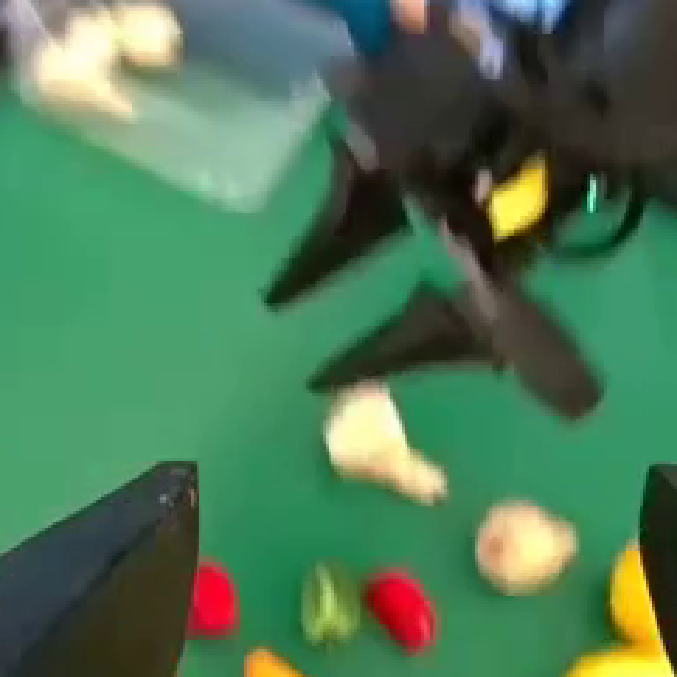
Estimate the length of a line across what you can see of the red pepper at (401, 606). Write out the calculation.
Real size ~ 3.9 cm
Opposite edges: (376, 575), (431, 642)
Size in pixels = sqrt((431 - 376)**2 + (642 - 575)**2) = 87 px
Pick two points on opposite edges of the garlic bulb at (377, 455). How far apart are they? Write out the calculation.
Real size ~ 3.6 cm
Opposite edges: (347, 476), (405, 436)
Size in pixels = sqrt((405 - 347)**2 + (476 - 436)**2) = 70 px
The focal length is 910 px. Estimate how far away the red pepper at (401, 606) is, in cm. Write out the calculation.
Distance from the camera = focal length * real size / size in pixels = 910 * 3.9 / 87 = 40.8 cm
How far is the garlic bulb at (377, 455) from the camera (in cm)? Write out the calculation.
Distance from the camera = focal length * real size / size in pixels = 910 * 3.6 / 70 = 46.8 cm
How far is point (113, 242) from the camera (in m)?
0.53
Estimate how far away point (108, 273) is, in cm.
51.7
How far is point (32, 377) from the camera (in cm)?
45.5
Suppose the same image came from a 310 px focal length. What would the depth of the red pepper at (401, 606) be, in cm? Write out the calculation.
Distance from the camera = focal length * real size / size in pixels = 310 * 3.9 / 87 = 13.9 cm
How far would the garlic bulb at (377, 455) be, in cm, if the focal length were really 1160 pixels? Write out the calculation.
Distance from the camera = focal length * real size / size in pixels = 1160 * 3.6 / 70 = 59.7 cm
